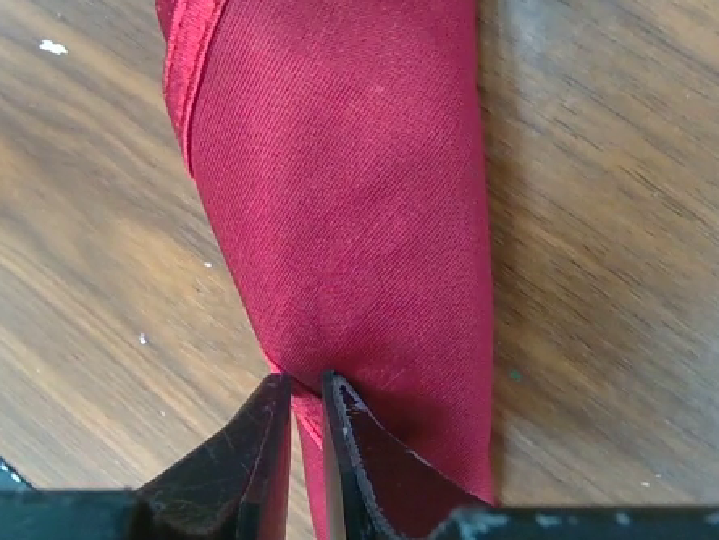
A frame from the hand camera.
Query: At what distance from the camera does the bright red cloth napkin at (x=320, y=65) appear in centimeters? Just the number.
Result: 10.9
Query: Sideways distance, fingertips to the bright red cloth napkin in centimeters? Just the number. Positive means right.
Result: 0.3
